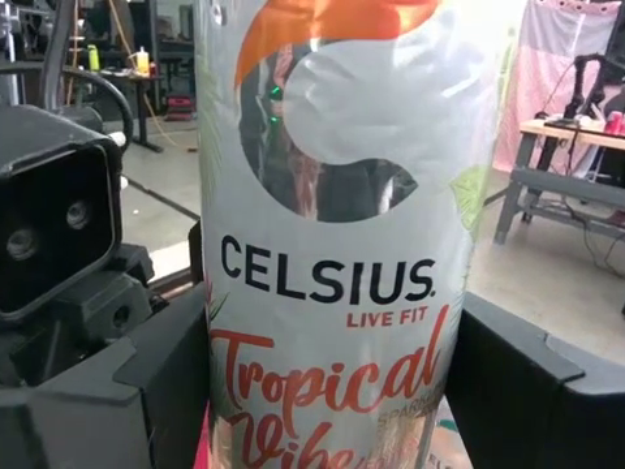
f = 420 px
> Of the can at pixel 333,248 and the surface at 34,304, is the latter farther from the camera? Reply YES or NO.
YES
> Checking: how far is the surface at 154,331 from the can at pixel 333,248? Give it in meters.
approximately 0.036 m
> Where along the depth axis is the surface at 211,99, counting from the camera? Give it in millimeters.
approximately 65 mm
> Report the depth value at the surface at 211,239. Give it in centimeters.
approximately 7.5 cm
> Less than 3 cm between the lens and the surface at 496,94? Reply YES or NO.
NO
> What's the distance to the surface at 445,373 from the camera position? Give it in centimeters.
approximately 8.8 cm
